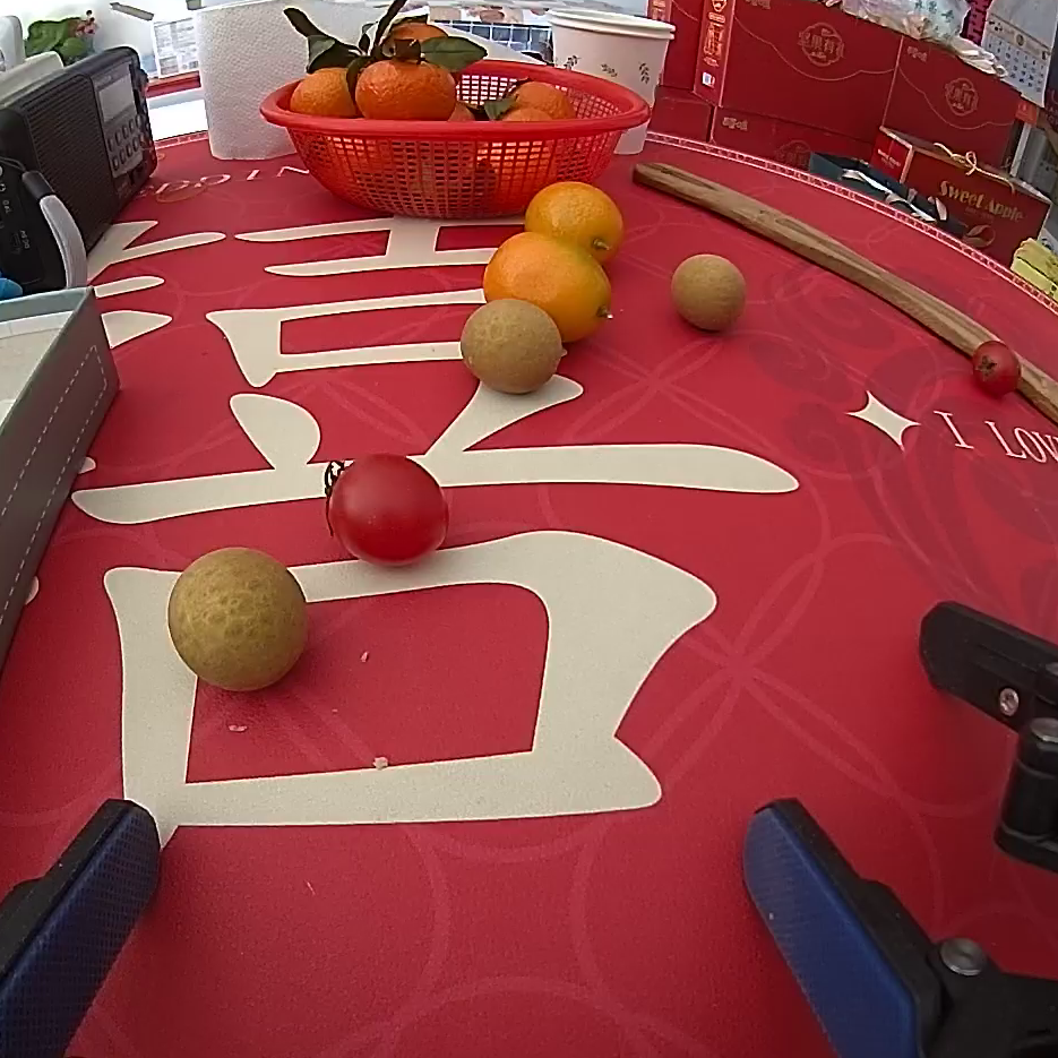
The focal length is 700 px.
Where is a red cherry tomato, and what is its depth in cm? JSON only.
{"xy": [387, 509], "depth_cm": 13.2}
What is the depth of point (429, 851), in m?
0.11
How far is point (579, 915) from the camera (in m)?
0.10
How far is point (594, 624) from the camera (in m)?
0.14
